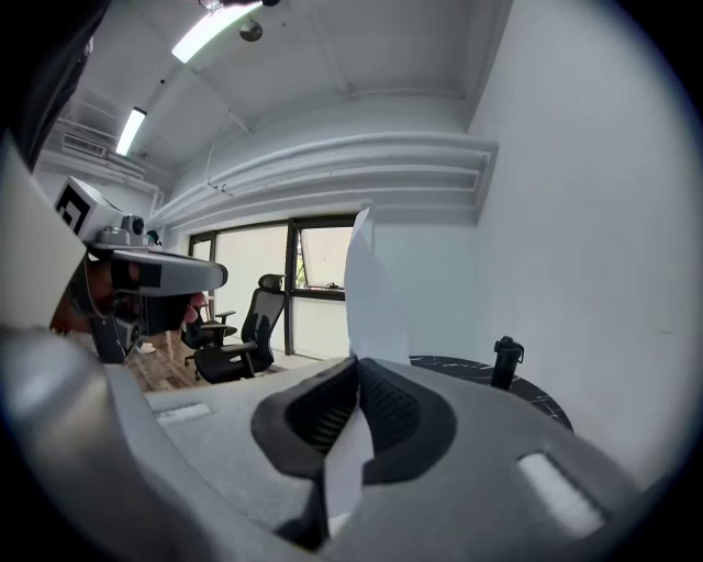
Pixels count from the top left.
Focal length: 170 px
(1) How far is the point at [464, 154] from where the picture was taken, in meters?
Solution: Approx. 0.92 m
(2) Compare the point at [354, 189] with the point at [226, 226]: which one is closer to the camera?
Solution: The point at [354, 189]
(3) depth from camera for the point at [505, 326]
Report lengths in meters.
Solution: Approx. 0.78 m
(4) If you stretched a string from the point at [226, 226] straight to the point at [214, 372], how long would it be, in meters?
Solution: Approx. 2.12 m
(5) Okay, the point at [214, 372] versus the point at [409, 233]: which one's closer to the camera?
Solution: The point at [214, 372]
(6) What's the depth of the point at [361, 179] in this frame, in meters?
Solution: Approx. 1.42 m
